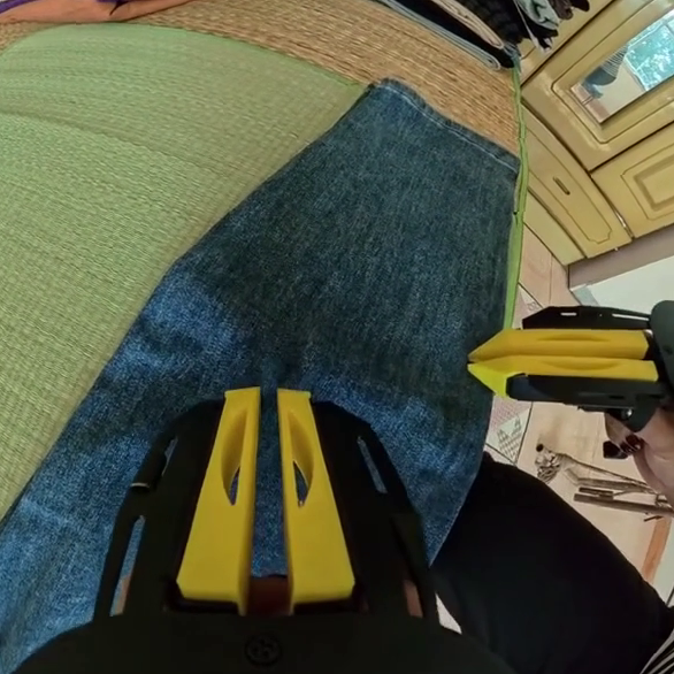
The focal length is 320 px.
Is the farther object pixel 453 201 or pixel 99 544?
pixel 453 201

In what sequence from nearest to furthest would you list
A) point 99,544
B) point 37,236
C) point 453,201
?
point 99,544 < point 37,236 < point 453,201

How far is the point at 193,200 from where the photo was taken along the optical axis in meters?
0.279

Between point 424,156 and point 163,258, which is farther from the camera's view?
point 424,156

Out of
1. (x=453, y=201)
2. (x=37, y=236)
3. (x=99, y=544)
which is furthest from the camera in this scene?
(x=453, y=201)

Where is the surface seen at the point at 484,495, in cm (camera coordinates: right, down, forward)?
(16.0, 15.2, 29.5)

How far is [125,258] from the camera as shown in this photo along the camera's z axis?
0.805 ft

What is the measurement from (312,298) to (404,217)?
14.4 cm

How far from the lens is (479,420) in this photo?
286 mm

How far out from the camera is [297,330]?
0.257 metres

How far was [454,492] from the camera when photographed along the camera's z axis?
0.862ft

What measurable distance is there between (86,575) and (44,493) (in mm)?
73

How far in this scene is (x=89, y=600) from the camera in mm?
137

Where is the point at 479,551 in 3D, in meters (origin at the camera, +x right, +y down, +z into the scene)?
(0.150, 0.194, 0.257)

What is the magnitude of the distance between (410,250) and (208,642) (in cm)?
33.2

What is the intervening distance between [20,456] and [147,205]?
0.259 meters

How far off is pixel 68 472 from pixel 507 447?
153.5 centimetres

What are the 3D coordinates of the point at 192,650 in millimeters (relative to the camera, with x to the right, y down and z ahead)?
(-22, 52, 33)

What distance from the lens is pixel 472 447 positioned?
27.7 cm

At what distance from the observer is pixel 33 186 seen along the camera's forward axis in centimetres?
22.5

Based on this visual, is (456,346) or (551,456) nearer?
(456,346)

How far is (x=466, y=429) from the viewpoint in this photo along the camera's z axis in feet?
0.919

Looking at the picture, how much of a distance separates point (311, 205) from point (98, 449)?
27.8 cm
